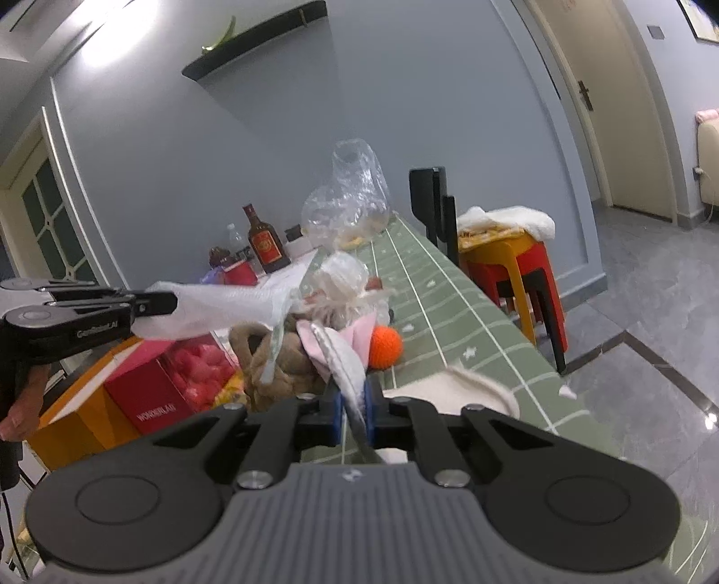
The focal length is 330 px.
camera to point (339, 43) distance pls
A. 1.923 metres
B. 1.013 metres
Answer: B
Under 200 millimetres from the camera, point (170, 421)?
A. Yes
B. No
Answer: B
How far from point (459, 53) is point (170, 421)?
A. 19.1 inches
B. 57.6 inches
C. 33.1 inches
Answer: B
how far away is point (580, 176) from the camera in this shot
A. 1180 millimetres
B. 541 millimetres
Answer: A
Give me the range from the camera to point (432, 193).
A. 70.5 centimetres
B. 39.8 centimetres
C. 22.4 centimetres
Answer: A
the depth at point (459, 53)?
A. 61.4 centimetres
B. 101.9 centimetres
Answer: B
